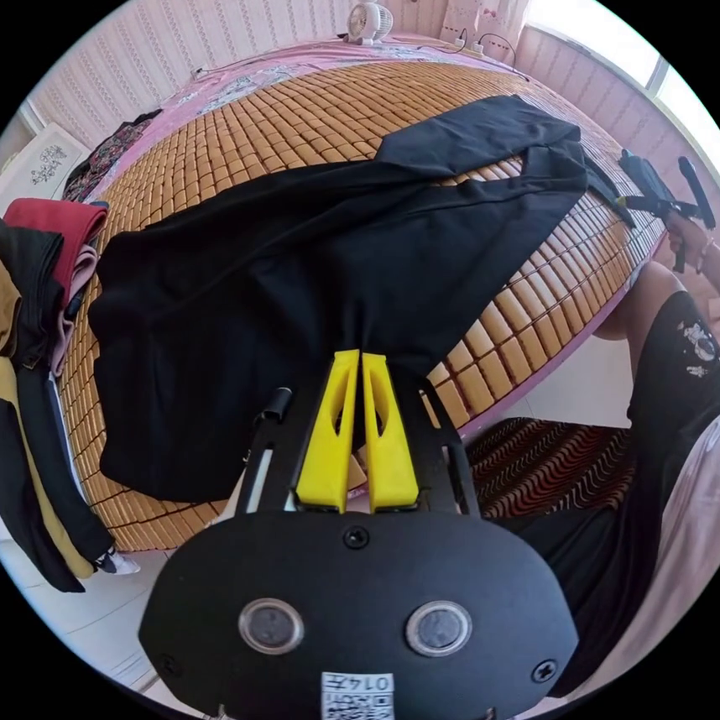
Determine whether the spot at (398,145) is positioned at a distance of less than 10 centimeters from the camera. Answer: No
How far apart are the spot at (226,261) and the spot at (398,145) in real space, point to point? Tell me briefly. Answer: Best guess: 22.8 centimeters.
Can you tell how far the spot at (461,218) is from the camera? Tell me briefly. Answer: The depth is 20.9 centimeters.
What's the distance to the spot at (297,273) from the camera position? Tell me briefly. Answer: Its depth is about 20.4 centimeters.
How far back from the lens is the spot at (387,252)? Tell me briefly. Answer: I'd say 20.1 centimeters.
How far does the camera sit from the spot at (169,274)? Tell me briefly. Answer: Estimated at 20.6 centimeters.
Let me know the depth of the spot at (390,311). Tell me briefly. Answer: 19.3 centimeters.
From where this photo was taken, how far away is the spot at (226,261)? Tell me briefly. Answer: Around 20.5 centimeters.
